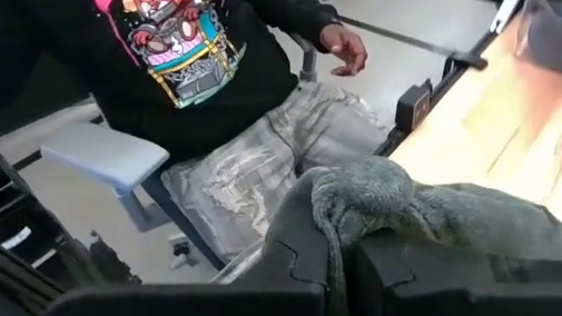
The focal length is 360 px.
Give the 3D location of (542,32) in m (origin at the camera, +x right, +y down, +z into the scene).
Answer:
(0.412, -0.198, 0.542)

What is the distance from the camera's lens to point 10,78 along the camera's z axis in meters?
0.574

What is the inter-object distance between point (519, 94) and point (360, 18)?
2.143 metres

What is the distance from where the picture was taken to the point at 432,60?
2044 mm

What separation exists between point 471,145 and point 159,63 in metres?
0.540

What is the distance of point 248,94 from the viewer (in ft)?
2.514

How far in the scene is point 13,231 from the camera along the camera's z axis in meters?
0.400

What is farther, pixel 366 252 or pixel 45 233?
pixel 45 233

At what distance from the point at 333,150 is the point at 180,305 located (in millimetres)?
787

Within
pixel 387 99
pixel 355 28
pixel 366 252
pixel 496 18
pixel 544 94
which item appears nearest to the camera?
pixel 366 252

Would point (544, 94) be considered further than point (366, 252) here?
Yes

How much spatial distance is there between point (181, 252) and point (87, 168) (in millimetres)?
548

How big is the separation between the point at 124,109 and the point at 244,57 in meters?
0.265

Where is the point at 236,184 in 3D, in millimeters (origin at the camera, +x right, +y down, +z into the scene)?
(-90, 53, 729)

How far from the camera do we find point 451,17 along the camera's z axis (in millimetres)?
2348

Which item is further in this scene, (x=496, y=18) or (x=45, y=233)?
(x=496, y=18)

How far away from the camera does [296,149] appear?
804 mm

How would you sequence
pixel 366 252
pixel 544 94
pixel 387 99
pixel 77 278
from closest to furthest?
pixel 366 252 < pixel 77 278 < pixel 544 94 < pixel 387 99

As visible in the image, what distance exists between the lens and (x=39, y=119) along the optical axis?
6.167ft

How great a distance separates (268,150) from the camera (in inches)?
30.26

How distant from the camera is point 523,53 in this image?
588 mm

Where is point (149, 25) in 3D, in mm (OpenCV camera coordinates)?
(-231, -234, 630)

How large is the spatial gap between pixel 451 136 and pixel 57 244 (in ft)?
1.726
